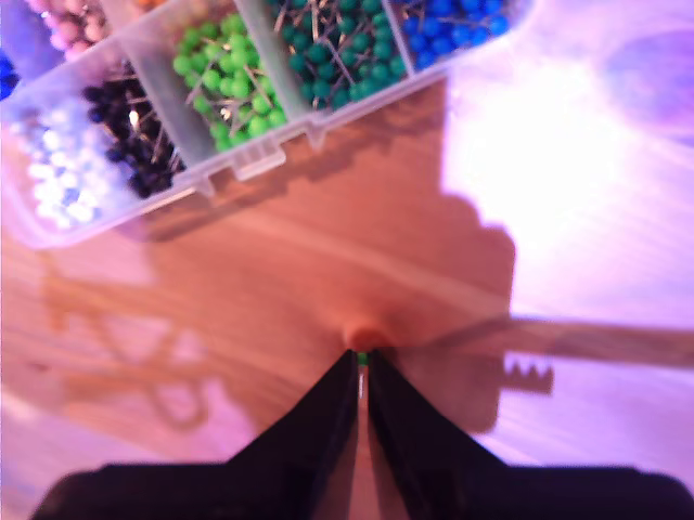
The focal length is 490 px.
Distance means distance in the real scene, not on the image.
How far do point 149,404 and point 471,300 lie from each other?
4.18 inches

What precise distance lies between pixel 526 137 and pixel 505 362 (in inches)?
2.30

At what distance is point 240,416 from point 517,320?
0.289 feet

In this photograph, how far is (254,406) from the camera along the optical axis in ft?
0.49

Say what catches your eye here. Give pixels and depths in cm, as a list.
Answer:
- reddish-brown tabletop [324, 260]: 12.9 cm
- green pin [361, 356]: 13.2 cm

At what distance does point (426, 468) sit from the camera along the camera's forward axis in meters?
0.08

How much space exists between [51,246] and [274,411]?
0.264ft

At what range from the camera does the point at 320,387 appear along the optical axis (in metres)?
0.11

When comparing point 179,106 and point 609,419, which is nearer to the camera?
point 179,106

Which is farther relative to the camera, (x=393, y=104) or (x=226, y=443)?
(x=226, y=443)

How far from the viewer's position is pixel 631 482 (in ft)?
0.18

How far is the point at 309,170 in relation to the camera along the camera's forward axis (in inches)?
4.76

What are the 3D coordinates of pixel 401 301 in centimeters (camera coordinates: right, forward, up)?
(1.3, 12.9, -1.0)

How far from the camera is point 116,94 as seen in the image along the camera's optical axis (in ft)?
0.37

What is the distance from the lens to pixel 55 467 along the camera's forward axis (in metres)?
0.17

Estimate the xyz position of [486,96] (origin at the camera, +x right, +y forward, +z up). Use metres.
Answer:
(0.029, 0.108, 0.036)

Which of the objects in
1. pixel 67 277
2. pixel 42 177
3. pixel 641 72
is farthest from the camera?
pixel 67 277

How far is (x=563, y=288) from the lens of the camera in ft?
0.40
